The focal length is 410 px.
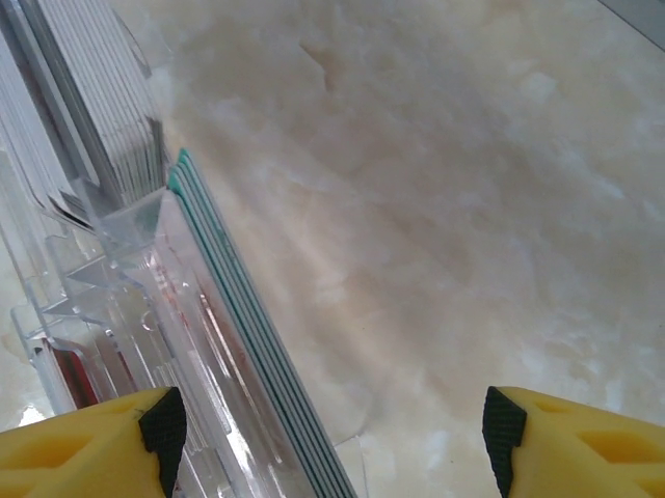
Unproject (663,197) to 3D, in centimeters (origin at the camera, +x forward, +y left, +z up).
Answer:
(18.8, -15.4, 2.6)

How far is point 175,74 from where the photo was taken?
0.646 ft

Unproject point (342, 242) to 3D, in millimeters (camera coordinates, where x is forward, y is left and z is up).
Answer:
(188, -4, 5)

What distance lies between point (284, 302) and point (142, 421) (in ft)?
0.367

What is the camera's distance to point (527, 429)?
75mm

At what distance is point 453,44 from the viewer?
0.196 metres

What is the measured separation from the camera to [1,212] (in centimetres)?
19.1

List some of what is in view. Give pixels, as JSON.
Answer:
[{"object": "stand", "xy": [125, 270]}, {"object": "teal cards", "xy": [264, 348]}]

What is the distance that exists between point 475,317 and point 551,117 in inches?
4.01

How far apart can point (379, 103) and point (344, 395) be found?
137 millimetres

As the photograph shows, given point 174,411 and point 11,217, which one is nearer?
point 174,411

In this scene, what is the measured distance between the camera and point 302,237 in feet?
0.618

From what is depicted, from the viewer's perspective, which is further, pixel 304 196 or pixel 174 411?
pixel 304 196

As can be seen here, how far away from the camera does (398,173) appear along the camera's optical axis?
0.625 feet

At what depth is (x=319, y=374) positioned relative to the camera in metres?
0.182

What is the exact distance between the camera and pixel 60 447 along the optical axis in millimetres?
70

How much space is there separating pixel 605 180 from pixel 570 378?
93 mm
